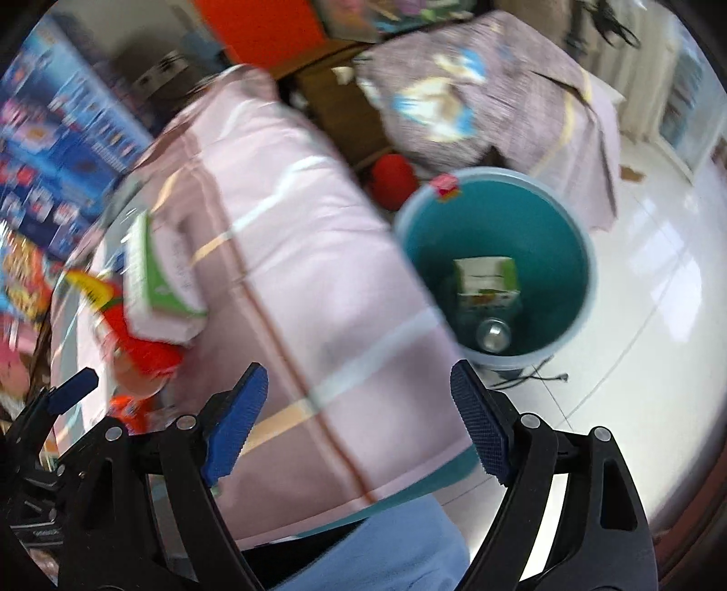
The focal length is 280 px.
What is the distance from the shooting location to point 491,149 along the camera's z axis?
11.55 inches

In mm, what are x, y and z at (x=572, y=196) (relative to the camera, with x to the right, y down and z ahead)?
(408, -184, 397)

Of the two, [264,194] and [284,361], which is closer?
[284,361]

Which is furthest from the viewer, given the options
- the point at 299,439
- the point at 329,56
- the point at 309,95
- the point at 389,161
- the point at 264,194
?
the point at 389,161

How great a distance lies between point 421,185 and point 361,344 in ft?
2.407

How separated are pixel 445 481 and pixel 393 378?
0.294 ft

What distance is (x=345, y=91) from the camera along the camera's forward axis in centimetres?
51.7

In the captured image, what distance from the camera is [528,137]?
10.90 inches

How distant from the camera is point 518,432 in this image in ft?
0.219

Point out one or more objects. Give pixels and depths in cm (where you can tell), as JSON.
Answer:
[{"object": "white floor", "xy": [650, 282]}, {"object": "teal bin", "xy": [536, 205], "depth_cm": 28.8}, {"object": "green carton", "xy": [486, 277], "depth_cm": 39.0}, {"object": "can", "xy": [493, 334]}]

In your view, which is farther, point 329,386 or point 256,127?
point 256,127

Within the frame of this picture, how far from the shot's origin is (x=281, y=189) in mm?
274

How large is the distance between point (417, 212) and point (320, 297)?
0.565 feet

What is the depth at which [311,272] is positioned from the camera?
0.214 m

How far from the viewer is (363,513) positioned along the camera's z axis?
0.147m

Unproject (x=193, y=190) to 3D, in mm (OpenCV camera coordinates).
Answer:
(-243, -150, 338)

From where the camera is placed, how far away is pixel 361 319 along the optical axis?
7.66 inches

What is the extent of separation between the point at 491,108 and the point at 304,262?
295 mm
